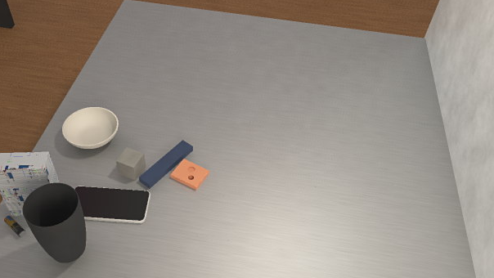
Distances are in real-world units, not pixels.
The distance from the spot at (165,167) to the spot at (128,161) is 7.8cm.
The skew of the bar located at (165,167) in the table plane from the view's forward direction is 32 degrees.
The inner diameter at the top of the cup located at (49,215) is 8.6cm.
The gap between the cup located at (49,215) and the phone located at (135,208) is 2.8cm.
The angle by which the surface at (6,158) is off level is 0 degrees.
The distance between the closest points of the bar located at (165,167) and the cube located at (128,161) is 0.8cm.
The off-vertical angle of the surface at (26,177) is 0 degrees.
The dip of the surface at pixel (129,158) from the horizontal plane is 0 degrees.
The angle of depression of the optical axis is 47 degrees.
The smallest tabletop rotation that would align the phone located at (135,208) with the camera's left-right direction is 2 degrees.
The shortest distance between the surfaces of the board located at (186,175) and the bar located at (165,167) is 0.6cm.
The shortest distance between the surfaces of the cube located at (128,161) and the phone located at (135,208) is 2.9cm.
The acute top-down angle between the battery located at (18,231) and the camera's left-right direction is 39 degrees.
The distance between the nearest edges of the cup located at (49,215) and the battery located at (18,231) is 5.4cm.
